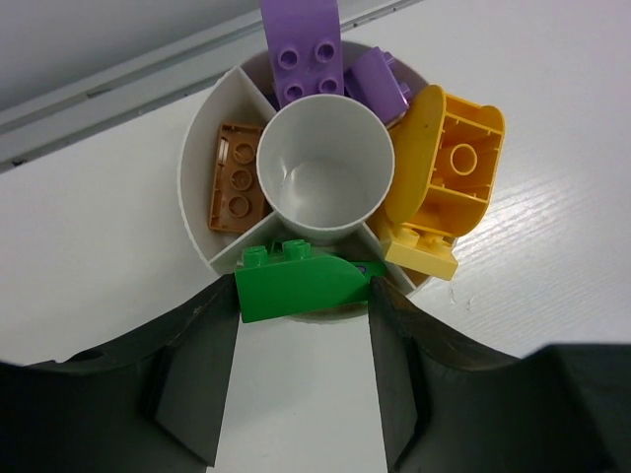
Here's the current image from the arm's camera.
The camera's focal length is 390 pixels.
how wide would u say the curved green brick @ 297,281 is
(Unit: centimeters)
2.5cm.
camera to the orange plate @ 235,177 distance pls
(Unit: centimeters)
22.0cm.
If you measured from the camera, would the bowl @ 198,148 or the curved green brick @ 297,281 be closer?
The curved green brick.
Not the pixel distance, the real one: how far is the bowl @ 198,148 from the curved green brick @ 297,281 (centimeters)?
10.9cm.
